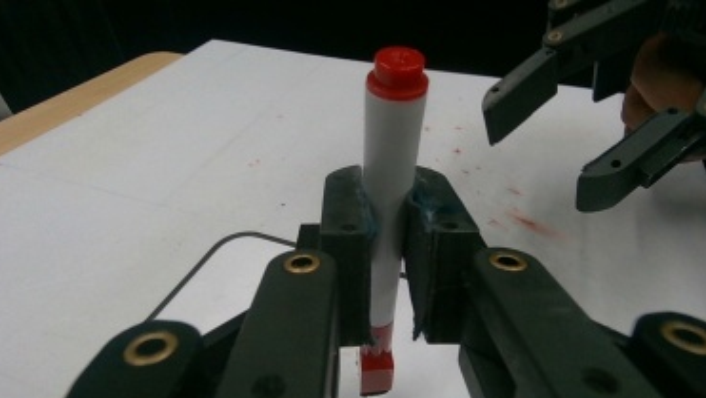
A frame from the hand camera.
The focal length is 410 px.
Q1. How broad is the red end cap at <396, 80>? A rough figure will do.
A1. 1 cm

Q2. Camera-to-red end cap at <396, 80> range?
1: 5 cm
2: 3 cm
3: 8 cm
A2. 3

